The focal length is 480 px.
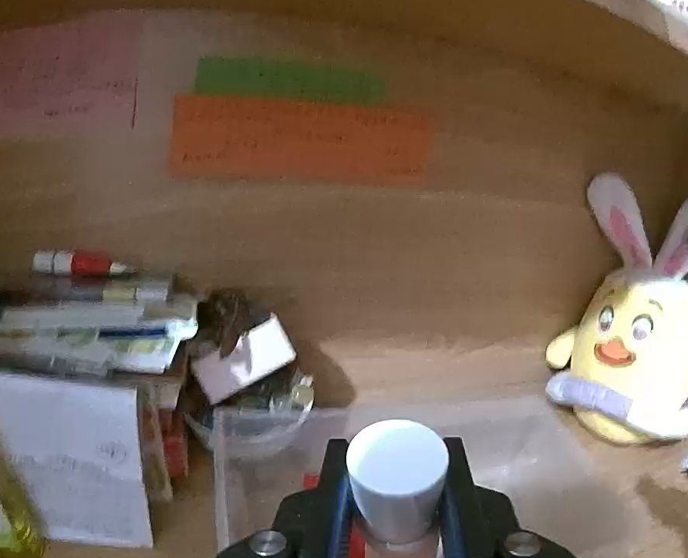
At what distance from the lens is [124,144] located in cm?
32.3

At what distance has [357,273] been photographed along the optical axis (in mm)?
415

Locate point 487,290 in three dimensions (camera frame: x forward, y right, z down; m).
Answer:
(0.457, 0.141, 0.010)

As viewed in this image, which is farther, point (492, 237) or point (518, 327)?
point (518, 327)

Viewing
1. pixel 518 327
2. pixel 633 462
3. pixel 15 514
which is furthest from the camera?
pixel 518 327

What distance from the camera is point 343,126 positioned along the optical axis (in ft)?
1.19

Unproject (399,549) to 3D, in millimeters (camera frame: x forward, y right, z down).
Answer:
(102, 12, 66)

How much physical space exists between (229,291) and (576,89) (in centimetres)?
36.8

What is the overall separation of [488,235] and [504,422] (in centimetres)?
17.5

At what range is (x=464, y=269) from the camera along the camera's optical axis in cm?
44.1

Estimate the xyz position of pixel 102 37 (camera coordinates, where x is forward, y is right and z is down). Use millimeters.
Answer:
(286, -182, -182)

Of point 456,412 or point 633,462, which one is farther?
point 633,462

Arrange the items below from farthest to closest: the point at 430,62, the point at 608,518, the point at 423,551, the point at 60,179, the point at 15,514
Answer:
the point at 430,62 → the point at 60,179 → the point at 608,518 → the point at 15,514 → the point at 423,551

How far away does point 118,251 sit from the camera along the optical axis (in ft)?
1.15

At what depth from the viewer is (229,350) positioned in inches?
12.27

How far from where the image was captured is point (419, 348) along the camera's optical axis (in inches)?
18.18

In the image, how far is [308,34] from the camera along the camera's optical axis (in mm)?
327

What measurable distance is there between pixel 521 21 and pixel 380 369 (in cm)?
33.9

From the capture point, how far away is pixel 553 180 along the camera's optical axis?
42.5 cm

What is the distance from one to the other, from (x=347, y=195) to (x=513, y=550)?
339 millimetres

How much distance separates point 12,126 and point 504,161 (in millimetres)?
416

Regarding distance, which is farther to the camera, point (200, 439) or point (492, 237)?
point (492, 237)

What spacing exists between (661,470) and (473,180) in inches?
13.88
